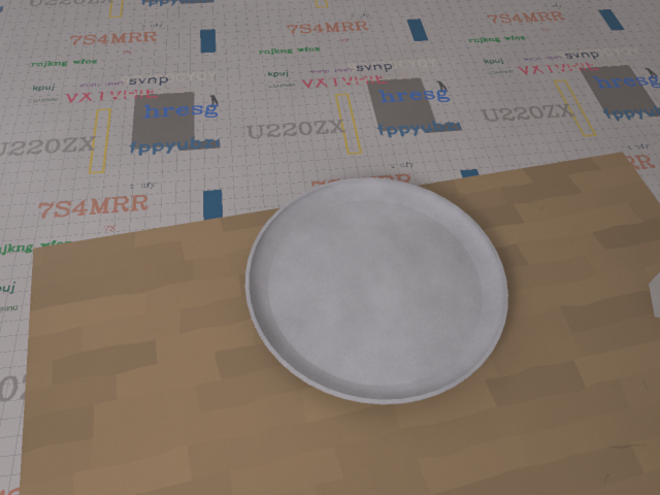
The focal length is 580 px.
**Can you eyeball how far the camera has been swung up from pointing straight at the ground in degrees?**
Approximately 35°

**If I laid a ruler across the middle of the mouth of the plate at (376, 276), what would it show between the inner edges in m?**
Approximately 0.140m

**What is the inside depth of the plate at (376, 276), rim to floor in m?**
Approximately 0.008m

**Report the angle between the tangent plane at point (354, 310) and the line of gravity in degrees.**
Approximately 90°

